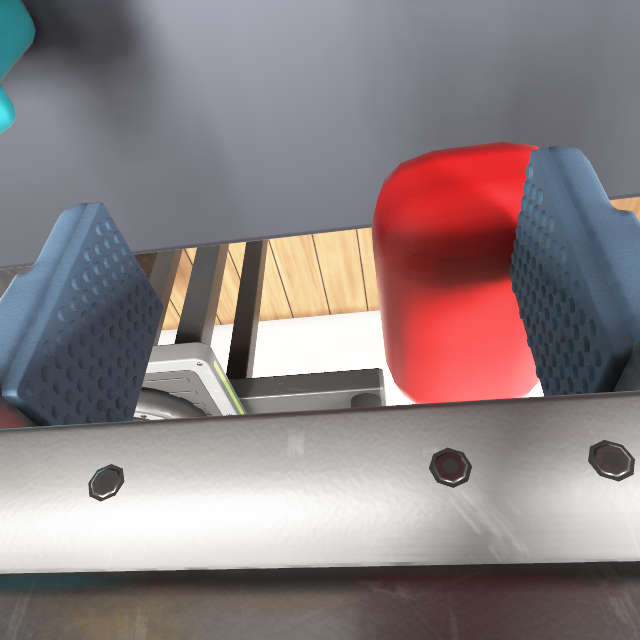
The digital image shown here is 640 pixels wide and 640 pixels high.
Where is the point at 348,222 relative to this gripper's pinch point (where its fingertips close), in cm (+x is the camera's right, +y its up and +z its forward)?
(2.2, 5.3, 26.2)

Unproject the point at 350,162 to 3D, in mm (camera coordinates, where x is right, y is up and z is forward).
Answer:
(20, 105, 352)

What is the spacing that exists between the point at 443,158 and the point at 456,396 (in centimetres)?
8.2

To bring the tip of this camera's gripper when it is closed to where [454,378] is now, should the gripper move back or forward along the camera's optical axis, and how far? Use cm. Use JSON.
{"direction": "forward", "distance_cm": 4.6}

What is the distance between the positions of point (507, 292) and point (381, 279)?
37 millimetres

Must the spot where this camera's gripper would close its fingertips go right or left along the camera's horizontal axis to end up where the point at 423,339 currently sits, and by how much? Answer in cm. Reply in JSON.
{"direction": "right", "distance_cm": 3.2}

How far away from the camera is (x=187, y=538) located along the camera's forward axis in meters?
0.06

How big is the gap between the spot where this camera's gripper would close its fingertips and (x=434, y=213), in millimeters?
32

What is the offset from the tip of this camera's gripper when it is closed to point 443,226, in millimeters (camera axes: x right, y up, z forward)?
(32, 4, 7)

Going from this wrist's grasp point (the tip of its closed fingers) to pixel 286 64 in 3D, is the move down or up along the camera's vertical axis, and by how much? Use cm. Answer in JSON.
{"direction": "up", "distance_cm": 12.7}

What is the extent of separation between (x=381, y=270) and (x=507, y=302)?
0.119ft

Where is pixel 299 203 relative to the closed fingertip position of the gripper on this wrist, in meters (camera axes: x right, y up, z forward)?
(-0.014, 0.064, 0.249)

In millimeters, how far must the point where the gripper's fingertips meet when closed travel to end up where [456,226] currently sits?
36

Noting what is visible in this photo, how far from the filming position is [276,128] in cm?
33.4

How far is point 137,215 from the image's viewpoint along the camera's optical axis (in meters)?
0.39

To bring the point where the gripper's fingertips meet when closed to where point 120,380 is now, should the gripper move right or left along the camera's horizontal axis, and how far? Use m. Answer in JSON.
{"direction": "left", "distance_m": 0.046}

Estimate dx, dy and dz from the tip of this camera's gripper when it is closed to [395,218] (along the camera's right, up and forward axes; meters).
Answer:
(0.021, 0.008, 0.015)

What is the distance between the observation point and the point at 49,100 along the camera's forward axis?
1.055 ft

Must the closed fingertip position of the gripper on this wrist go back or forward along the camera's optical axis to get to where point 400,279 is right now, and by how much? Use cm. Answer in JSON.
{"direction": "forward", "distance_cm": 1.8}

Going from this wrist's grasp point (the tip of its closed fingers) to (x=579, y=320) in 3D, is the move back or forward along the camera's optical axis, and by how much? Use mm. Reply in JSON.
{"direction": "back", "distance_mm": 43}
